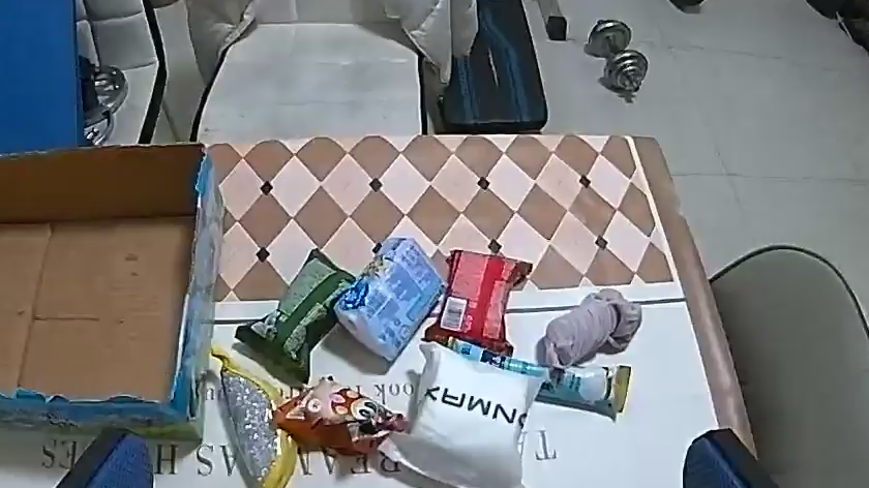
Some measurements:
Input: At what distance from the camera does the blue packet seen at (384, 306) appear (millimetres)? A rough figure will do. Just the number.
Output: 559
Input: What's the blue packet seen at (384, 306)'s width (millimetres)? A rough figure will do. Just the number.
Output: 69
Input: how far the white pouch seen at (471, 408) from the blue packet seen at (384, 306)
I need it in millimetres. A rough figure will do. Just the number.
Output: 120
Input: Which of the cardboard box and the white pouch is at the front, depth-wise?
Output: white pouch
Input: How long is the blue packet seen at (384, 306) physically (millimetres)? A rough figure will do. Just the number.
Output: 100
